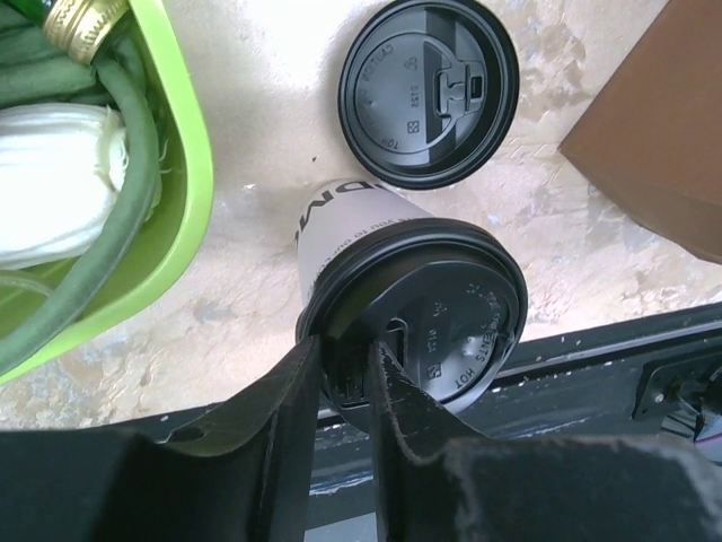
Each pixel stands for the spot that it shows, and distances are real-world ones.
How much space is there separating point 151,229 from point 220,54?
9.2 centimetres

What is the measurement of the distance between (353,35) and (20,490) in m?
0.222

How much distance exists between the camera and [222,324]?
0.262 metres

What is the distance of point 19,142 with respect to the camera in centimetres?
14.0

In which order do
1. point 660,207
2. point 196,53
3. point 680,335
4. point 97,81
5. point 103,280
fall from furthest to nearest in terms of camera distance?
point 680,335 > point 660,207 > point 196,53 > point 97,81 > point 103,280

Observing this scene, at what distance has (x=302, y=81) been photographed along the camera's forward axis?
213mm

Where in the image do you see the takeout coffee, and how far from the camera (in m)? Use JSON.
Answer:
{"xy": [434, 322], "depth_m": 0.150}

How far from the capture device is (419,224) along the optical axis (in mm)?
143

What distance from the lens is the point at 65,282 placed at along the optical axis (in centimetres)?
13.1

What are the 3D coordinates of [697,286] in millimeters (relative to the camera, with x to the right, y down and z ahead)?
(288, 10, 380)

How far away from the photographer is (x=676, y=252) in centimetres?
35.2

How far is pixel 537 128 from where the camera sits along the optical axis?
26.2 cm

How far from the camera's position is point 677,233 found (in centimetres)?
26.0

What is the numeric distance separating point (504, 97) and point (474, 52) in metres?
0.027

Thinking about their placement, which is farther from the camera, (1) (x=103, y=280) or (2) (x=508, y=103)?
(2) (x=508, y=103)

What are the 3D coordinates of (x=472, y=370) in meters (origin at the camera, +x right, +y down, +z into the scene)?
(0.040, 0.037, 0.168)

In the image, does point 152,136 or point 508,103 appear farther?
point 508,103

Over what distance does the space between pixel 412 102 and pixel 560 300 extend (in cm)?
20.0
